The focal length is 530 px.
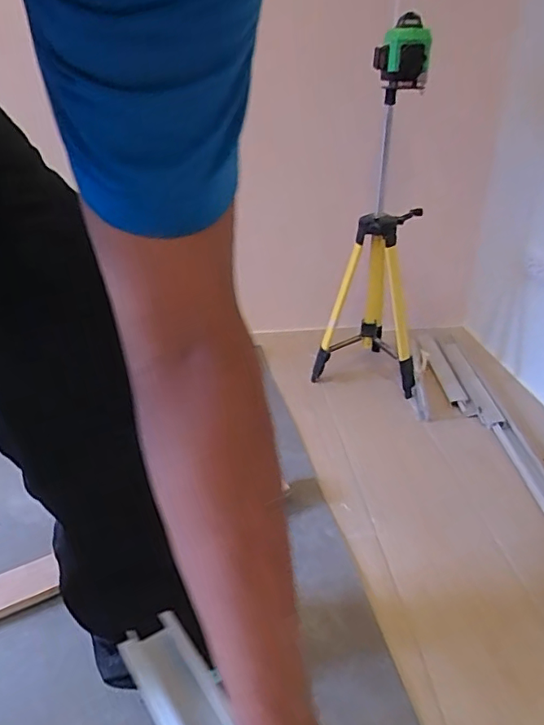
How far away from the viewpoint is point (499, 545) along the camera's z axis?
2.932 feet

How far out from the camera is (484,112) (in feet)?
4.370

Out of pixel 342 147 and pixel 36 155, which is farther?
pixel 342 147

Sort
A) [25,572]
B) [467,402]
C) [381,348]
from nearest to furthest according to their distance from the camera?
[25,572], [467,402], [381,348]

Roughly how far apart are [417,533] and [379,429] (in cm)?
31.4

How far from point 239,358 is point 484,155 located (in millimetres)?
1253

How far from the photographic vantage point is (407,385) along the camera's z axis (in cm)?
127.2

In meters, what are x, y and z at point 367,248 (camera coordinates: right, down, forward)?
(0.222, -0.264, 1.221)

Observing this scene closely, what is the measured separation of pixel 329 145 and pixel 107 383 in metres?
1.035

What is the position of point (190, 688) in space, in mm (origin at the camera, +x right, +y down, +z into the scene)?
(-60, 241, 387)

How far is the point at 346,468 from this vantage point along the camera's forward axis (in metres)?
1.068

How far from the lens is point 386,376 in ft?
4.481

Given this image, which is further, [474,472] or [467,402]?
[467,402]

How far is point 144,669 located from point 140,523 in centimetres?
13.4

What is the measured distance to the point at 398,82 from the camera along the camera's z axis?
1.015 metres

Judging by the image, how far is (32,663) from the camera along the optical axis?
0.728 meters

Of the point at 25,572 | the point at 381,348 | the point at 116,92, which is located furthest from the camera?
the point at 381,348

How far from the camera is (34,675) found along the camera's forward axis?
2.345 ft

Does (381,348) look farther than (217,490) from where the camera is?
Yes

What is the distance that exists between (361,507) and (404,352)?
42.0 centimetres

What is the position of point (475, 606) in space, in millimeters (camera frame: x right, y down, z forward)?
(307, 368, 793)

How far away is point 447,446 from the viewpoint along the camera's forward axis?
1103 mm

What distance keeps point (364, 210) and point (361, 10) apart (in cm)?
46.6
